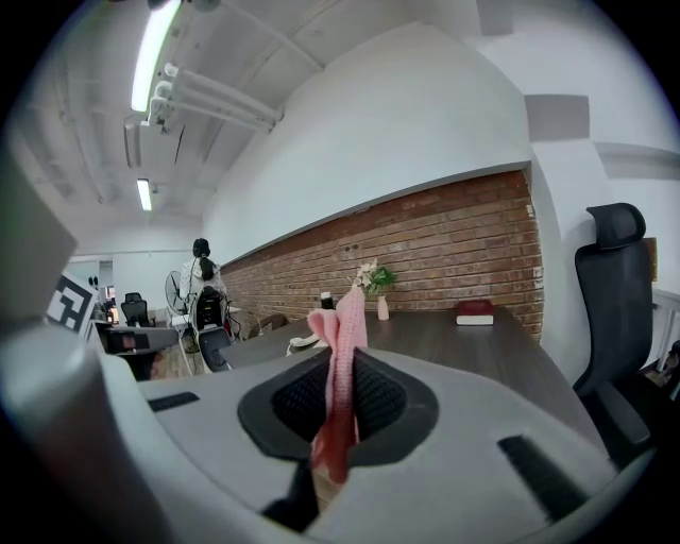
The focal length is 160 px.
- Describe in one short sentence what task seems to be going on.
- The gripper seems to be holding a pink cloth over a table, perhaps to move it or wipe with it.
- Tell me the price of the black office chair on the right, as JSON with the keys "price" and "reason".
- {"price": null, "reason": "The photo doesn't show what the chair costs."}
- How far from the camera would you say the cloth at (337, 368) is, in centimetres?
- 9.3 centimetres
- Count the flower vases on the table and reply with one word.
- One
